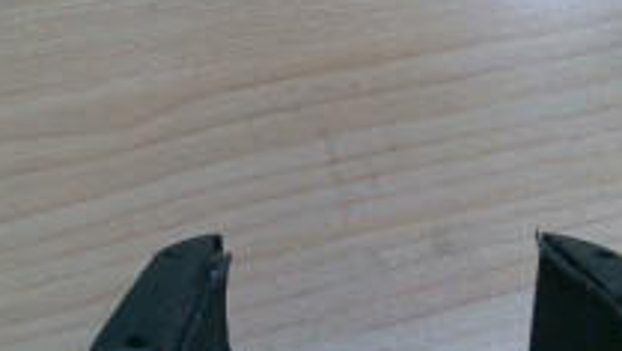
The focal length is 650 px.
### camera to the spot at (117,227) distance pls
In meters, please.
Estimated at 0.157 m.

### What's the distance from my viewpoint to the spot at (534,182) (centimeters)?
Estimated at 16.2 cm.

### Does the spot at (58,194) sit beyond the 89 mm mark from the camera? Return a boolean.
True

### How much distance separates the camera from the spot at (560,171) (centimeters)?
It's 16.4 cm away.

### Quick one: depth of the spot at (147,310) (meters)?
About 0.078 m.

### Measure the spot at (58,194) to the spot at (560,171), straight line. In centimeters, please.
Straight line: 12.7 cm.

